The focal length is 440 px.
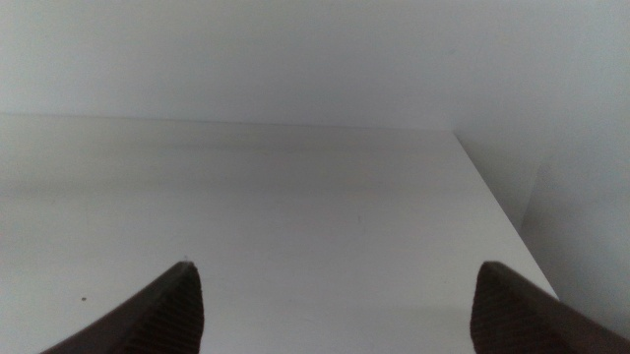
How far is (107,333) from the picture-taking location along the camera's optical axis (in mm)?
80

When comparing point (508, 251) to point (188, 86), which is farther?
point (188, 86)

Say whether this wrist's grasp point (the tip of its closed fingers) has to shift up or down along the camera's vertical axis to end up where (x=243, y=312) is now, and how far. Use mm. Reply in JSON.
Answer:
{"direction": "down", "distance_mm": 66}

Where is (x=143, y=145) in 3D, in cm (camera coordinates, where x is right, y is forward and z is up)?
(-21.0, 56.7, 4.4)

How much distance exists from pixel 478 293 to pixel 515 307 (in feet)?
0.057

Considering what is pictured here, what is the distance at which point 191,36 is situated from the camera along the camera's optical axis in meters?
0.578

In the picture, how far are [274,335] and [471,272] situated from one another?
179 mm

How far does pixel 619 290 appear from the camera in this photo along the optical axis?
52.4 centimetres

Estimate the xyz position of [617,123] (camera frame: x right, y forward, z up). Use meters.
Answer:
(0.372, 0.536, 0.067)

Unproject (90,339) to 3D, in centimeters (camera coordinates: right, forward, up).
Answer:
(-3.8, 7.9, -2.8)

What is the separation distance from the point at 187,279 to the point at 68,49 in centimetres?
59.0

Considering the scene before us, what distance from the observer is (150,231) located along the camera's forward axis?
1.340ft

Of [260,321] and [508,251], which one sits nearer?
[260,321]

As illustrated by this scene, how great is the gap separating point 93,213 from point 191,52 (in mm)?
262

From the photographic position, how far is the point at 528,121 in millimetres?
643

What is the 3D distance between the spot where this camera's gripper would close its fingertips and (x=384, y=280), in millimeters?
258

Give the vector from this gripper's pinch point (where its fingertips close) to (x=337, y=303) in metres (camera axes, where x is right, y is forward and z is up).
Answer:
(0.015, 0.221, -0.063)

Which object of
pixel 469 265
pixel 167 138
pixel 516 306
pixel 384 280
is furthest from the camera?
pixel 167 138

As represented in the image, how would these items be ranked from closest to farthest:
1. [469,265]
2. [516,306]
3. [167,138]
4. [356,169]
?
[516,306] → [469,265] → [356,169] → [167,138]

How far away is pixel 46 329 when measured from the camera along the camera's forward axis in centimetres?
30.5

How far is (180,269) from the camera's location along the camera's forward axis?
0.109m

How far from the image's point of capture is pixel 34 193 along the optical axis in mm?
454

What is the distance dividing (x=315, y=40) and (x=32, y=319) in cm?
43.8

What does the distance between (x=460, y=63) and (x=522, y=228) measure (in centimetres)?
30.3

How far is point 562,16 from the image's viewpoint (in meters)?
0.566

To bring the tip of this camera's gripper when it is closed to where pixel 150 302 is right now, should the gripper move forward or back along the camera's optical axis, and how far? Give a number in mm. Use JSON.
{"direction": "back", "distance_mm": 27}

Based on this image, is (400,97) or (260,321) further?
(400,97)
